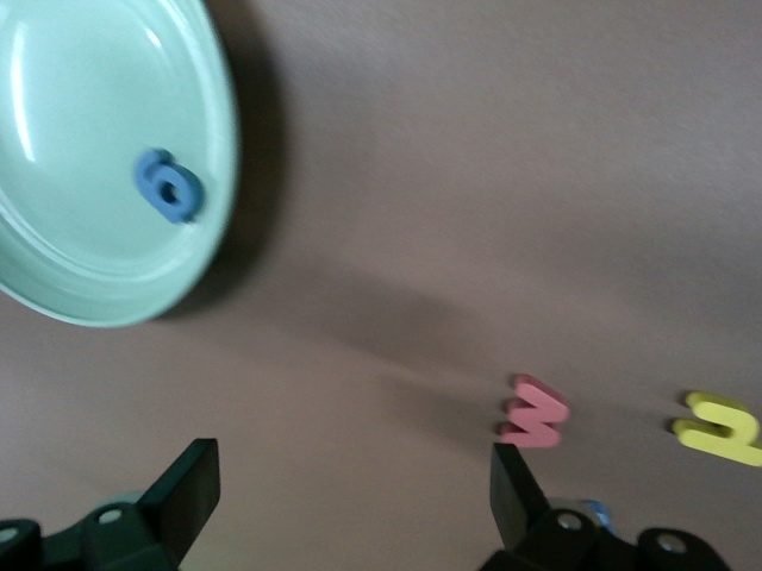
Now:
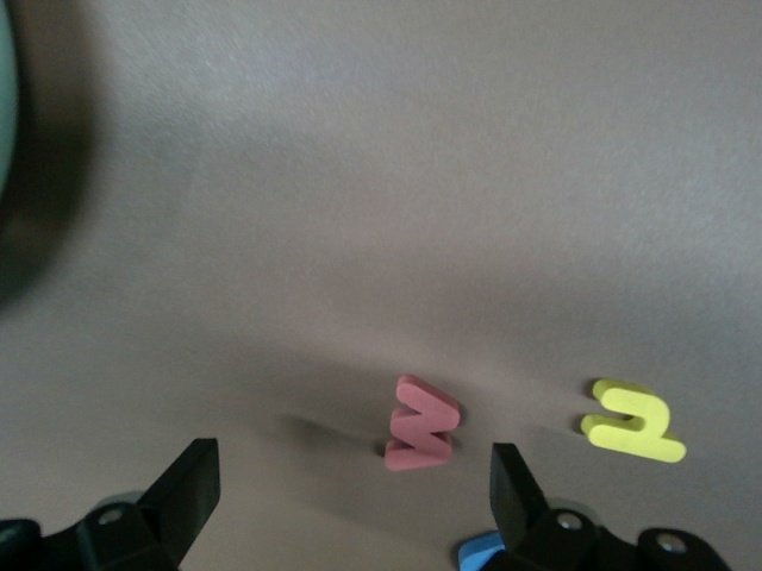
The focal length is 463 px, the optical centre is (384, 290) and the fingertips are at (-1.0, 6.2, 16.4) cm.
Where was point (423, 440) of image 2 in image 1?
[535, 427]
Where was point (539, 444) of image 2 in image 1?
[634, 439]
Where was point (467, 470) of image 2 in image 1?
[570, 453]
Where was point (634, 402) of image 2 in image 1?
[724, 414]
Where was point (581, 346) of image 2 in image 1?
[680, 364]
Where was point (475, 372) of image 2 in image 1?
[584, 378]
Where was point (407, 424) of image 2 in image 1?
[523, 414]
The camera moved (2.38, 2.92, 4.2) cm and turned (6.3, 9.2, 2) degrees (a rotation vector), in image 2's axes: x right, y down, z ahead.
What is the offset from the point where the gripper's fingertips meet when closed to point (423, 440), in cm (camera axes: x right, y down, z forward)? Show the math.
Same point in image 1: (535, 427)
Lens distortion: small
With the camera's turn undone = (535, 427) rotated by (-6.3, -9.2, -2) degrees = (466, 474)
Disparity in x = 466 - 423 = 43 px
Pixels from centre = 466 - 384 = 82 px
Depth = (focal length * move right - pixels from centre * move ahead) / disparity = (463 * 2.38 - 82 * 4.2) / 43 = (1101.94 - 344.4) / 43 = 757.54 / 43 = 17.6 cm
Right of the camera = (x - centre x) * depth / focal length = (423 - 384) * 17.6 / 463 = 1.5 cm
Down from the camera = (y - centre y) * depth / focal length = (440 - 290) * 17.6 / 463 = 5.7 cm
Offset = (right, down, depth) - fingertips = (1.5, 5.7, 17.6) - (-1.0, 6.2, 16.4) = (2.5, -0.5, 1.2) cm
Would closing now pinch that exact spot? maybe
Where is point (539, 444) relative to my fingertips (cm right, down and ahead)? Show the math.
Same point in image 1: (634, 439)
Lens distortion: small
With the camera's turn undone = (634, 439) rotated by (-6.3, -9.2, -2) degrees = (558, 477)
Disparity in y = 477 - 444 = 33 px
Pixels from centre = 477 - 290 = 187 px
Depth = (focal length * move down - pixels from centre * move ahead) / disparity = (463 * 2.92 - 187 * 4.2) / 33 = (1351.96 - 785.4) / 33 = 566.56 / 33 = 17.2 cm
Right of the camera = (x - centre x) * depth / focal length = (539 - 384) * 17.2 / 463 = 5.8 cm
Down from the camera = (y - centre y) * depth / focal length = (444 - 290) * 17.2 / 463 = 5.7 cm
Offset = (right, down, depth) - fingertips = (5.8, 5.7, 17.2) - (-1.0, 6.2, 16.4) = (6.8, -0.5, 0.8) cm
Would closing now pinch that exact spot? no
